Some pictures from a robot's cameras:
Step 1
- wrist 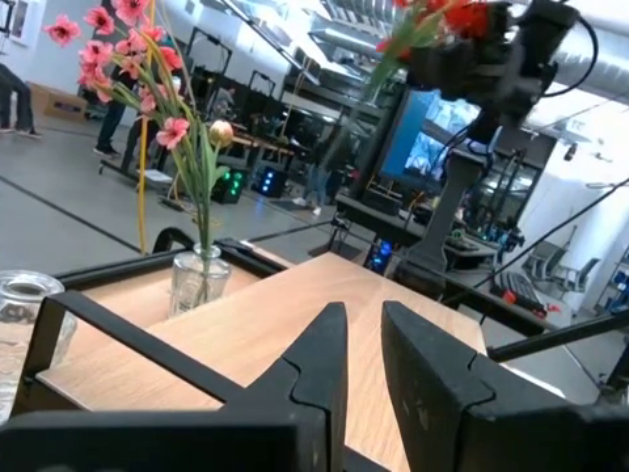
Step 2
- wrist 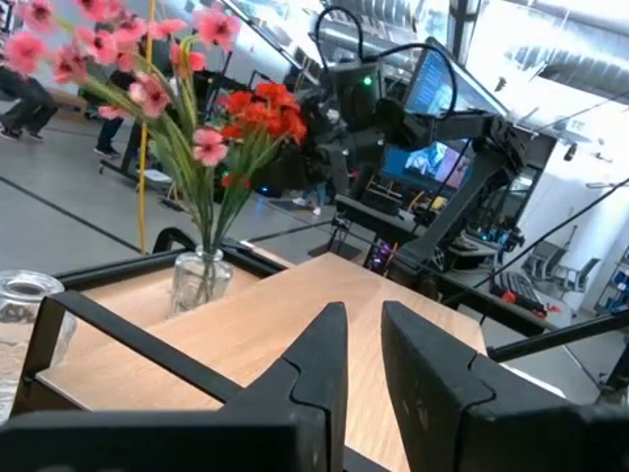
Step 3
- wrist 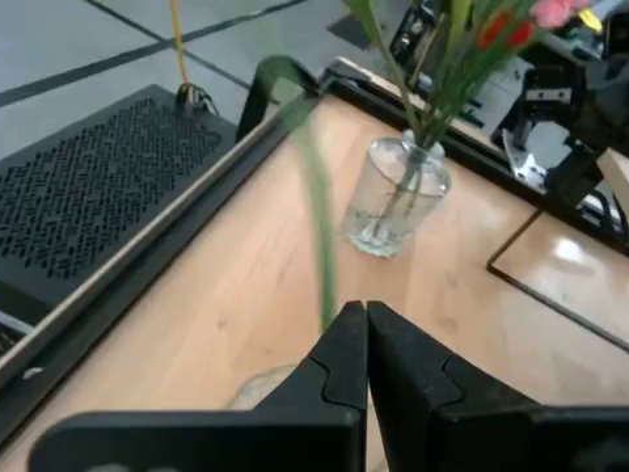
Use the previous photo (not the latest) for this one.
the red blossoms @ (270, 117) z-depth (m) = 0.48
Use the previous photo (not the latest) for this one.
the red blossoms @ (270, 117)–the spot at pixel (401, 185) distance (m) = 0.97
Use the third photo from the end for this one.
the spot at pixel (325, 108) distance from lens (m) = 4.89
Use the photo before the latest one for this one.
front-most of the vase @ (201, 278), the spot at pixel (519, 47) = vase @ (201, 278)
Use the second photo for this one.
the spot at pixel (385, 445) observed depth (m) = 0.19
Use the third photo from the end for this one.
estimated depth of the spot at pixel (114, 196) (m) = 3.68
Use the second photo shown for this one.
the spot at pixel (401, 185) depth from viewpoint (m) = 1.39
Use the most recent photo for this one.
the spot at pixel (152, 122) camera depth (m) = 0.82
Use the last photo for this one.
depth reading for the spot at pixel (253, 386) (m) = 0.23
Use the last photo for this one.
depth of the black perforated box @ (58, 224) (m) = 0.58
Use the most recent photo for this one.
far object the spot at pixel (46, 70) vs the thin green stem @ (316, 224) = spot at pixel (46, 70)
